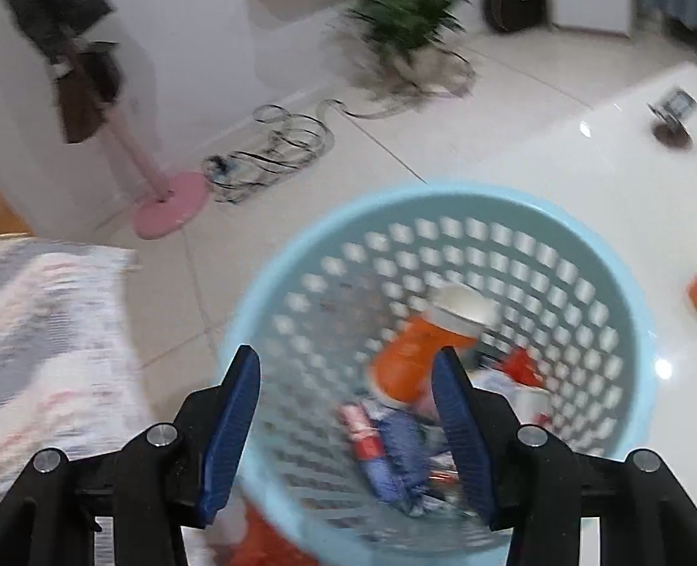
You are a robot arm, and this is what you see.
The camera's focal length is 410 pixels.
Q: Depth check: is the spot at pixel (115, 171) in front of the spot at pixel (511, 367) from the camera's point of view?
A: no
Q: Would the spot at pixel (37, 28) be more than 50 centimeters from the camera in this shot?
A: yes
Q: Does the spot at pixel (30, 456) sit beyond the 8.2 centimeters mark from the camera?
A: yes
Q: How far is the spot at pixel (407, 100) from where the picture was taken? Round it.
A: 159 centimeters
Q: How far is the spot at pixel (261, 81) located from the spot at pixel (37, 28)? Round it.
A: 103 centimeters
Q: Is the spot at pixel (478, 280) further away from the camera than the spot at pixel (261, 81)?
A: no
